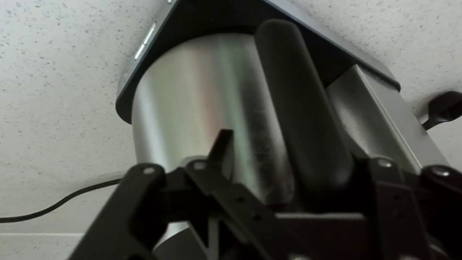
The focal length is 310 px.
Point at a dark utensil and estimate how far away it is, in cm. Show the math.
Pixel: (449, 106)
Opposite edges: (446, 92), (456, 119)
Apparent span = √((456 − 446)² + (119 − 92)²) = 29 px
Real span ≈ 3.7 cm
Distance = focal length × real span / apparent span = 310 × 3.7 / 29 = 39.6 cm
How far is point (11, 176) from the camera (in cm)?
40.4
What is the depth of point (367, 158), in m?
0.128
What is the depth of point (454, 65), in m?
0.359
